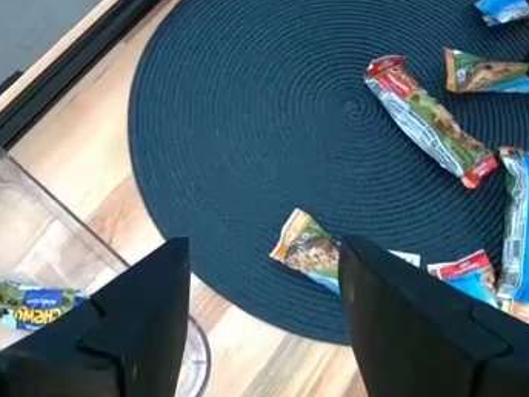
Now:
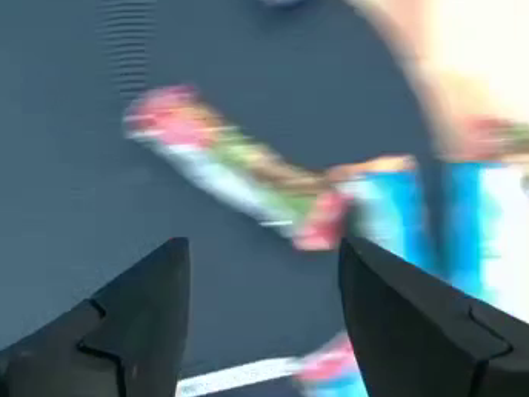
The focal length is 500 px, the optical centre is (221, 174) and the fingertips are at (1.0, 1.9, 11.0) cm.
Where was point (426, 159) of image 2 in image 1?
out of view
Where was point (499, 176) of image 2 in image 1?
out of view
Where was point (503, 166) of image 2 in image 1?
out of view
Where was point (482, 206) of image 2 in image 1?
out of view
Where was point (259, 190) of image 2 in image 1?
[438, 137]
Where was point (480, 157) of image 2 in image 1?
out of view
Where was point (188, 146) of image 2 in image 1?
[395, 96]
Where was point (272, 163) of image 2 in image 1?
[448, 121]
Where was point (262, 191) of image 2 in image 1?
[440, 139]
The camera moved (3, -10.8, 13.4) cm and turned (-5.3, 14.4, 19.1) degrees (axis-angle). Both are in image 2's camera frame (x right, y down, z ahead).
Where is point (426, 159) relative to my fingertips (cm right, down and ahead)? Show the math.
Match in image 1: out of view, so can't triangulate
Depth by eye ≈ 31.5 cm
Right of the camera = (x − centre x) × depth ÷ focal length = (426 − 221) × 31.5 ÷ 500 = 12.9 cm
Down from the camera = (y − centre y) × depth ÷ focal length = (159 − 174) × 31.5 ÷ 500 = -0.9 cm
From the fingertips = (right, down, depth) − fingertips = (12.9, -0.9, 31.5) − (1.0, 1.9, 11.0) = (11.9, -2.8, 20.5) cm
Would closing now pinch that exact spot? no
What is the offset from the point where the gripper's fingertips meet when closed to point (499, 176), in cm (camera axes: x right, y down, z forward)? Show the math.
Match in image 1: out of view, so can't triangulate
Depth by eye ≈ 30.3 cm
Right of the camera ≈ 17.0 cm
Down from the camera ≈ 0.1 cm
From the fingertips = (right, down, depth) − fingertips = (17.0, 0.1, 30.3) − (1.0, 1.9, 11.0) = (16.0, -1.8, 19.3) cm
Would closing now pinch that exact spot? no
